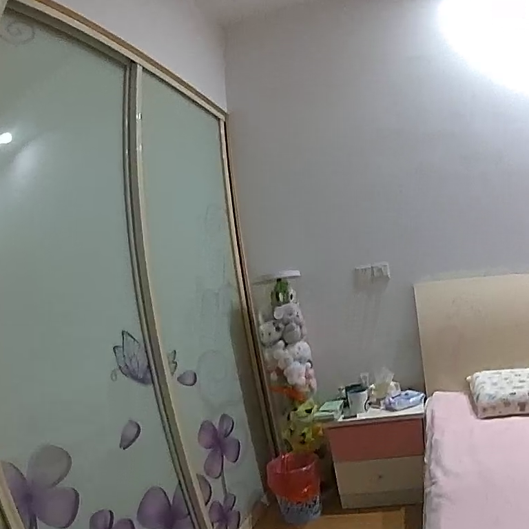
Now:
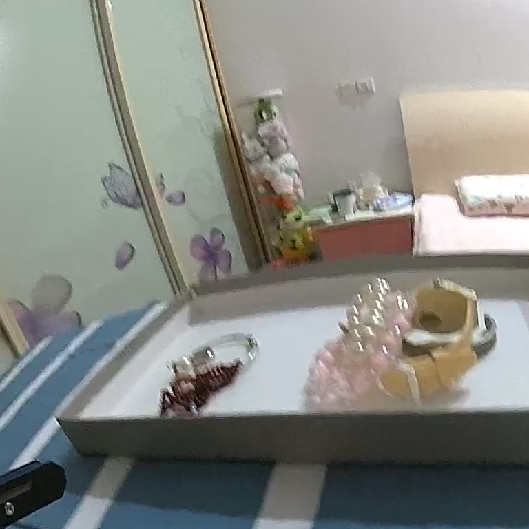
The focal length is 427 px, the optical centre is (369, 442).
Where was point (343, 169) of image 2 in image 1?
[356, 360]
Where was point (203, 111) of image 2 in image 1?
[222, 285]
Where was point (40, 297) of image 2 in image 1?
[37, 467]
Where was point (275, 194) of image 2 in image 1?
[287, 383]
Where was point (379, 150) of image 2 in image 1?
[392, 342]
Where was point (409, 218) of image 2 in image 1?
[421, 418]
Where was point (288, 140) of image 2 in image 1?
[303, 326]
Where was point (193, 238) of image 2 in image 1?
[201, 424]
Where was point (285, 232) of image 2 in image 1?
[295, 425]
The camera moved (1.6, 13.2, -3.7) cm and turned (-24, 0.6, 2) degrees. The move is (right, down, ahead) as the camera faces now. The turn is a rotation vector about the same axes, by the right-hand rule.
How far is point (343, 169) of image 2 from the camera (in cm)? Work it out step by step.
Match in image 1: (356, 360)
Lens distortion: too large to triangulate
Depth by eye ≈ 185.6 cm
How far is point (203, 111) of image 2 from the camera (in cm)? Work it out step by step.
Match in image 1: (222, 285)
Lens distortion: too large to triangulate
Depth by eye ≈ 145.3 cm
